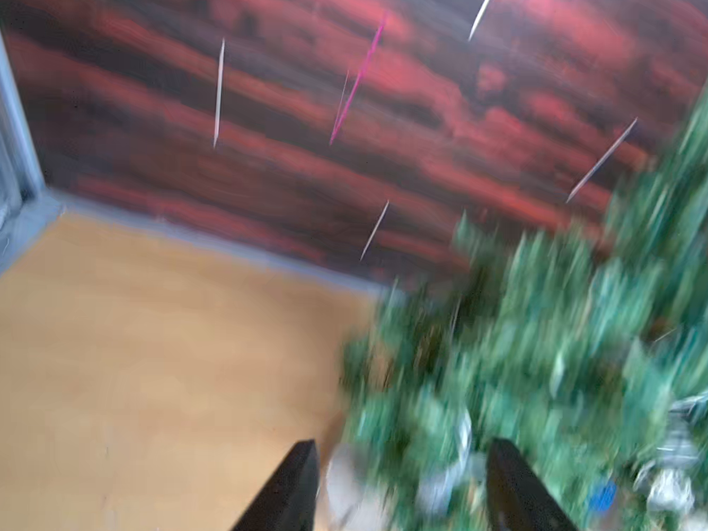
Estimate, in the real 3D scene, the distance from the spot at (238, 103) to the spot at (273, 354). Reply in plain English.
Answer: Around 28.7cm, point to point.
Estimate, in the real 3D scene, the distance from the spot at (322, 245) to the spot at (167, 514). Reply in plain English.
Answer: Around 33.8cm, point to point.
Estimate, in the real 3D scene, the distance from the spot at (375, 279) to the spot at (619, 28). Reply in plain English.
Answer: Around 43.7cm, point to point.
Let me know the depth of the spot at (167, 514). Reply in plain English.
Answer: 35.6cm.
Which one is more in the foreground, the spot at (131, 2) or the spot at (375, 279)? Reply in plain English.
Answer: The nearer one is the spot at (131, 2).
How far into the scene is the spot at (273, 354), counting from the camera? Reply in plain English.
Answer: Looks like 48.3cm.
